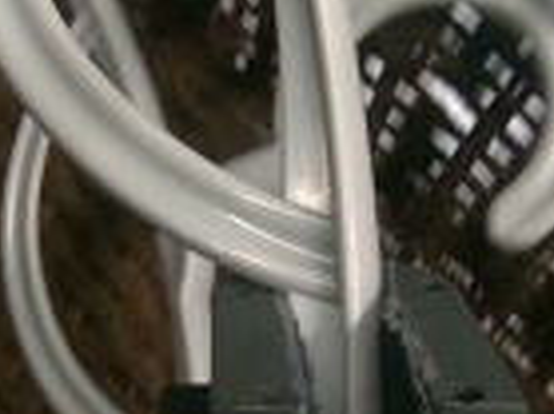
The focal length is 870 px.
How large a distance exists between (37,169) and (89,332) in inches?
2.04

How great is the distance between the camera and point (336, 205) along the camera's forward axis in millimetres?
100

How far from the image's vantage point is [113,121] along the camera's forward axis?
10.3cm

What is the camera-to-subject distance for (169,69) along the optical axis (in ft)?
0.933

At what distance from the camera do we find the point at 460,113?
0.750 feet

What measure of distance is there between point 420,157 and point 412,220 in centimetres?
2.7

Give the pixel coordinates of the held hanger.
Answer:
[316, 105]

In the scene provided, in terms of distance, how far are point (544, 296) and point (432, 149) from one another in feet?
0.175

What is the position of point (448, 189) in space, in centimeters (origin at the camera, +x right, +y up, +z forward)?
(4.9, 0.5, 24.9)

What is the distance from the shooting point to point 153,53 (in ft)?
0.937

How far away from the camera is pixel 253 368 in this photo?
0.279ft

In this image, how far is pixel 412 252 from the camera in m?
0.274

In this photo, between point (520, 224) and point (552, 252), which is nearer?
point (520, 224)

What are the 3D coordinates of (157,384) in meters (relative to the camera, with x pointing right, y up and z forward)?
(-0.034, -0.050, 0.242)

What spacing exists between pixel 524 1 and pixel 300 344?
124mm

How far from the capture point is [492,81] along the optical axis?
0.215 m

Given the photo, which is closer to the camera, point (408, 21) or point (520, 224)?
point (520, 224)
